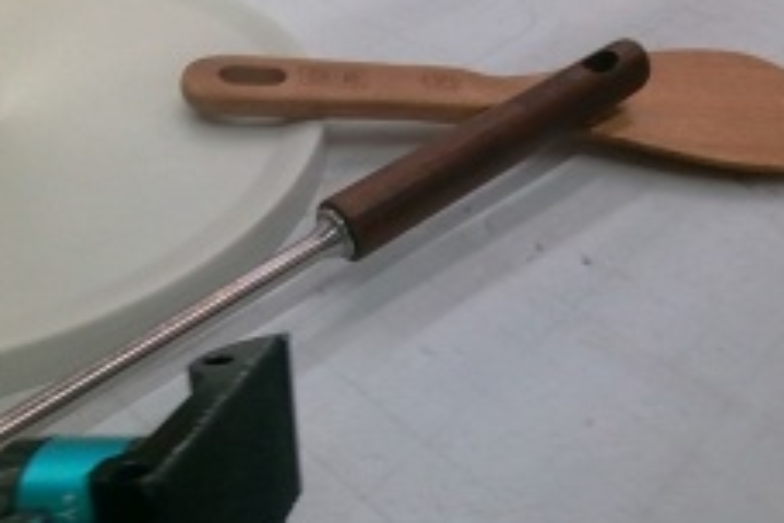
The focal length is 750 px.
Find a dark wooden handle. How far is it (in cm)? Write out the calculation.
Pixel: (386, 201)
Edge pixels: (476, 119), (504, 171)
Size in the image = sqrt((504 - 476)^2 + (171 - 119)^2) = 59 px
Actual size: about 1.6 cm
Depth = focal length * actual size / size in the image = 750 * 1.6 / 59 = 20.3 cm
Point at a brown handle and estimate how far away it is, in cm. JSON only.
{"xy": [235, 84], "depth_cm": 22.8}
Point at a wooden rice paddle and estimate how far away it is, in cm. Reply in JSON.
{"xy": [723, 115], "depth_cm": 25.9}
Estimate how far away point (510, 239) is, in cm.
21.6
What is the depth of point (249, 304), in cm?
18.9
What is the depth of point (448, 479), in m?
0.161
